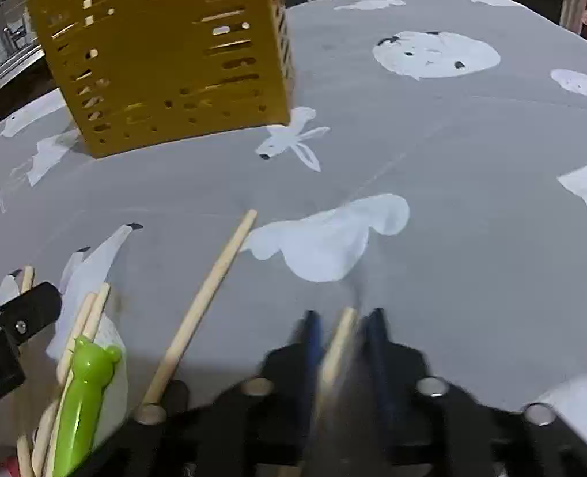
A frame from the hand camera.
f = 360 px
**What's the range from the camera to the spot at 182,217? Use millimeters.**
about 174 millimeters

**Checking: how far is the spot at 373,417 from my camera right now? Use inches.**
about 4 inches

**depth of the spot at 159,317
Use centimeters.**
about 14 centimeters

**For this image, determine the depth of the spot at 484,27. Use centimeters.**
about 28 centimeters

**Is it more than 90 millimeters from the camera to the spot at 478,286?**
yes

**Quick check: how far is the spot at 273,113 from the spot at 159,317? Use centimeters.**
about 13 centimeters

